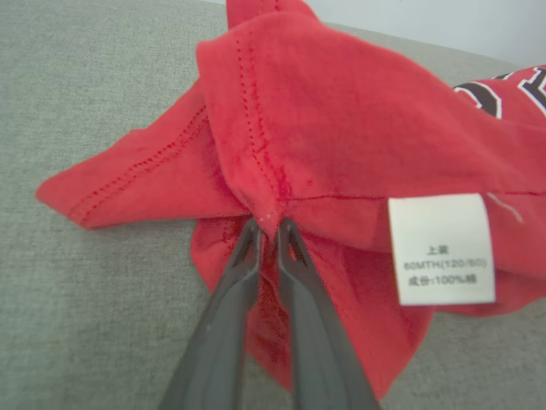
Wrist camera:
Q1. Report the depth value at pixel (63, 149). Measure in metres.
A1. 0.113 metres

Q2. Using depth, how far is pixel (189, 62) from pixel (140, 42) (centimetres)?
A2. 3.5 centimetres

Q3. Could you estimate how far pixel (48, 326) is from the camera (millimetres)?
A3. 83 millimetres

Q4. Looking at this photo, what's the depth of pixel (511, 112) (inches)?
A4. 5.3 inches

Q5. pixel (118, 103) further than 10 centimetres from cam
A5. Yes

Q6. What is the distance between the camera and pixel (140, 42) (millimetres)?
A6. 165 millimetres

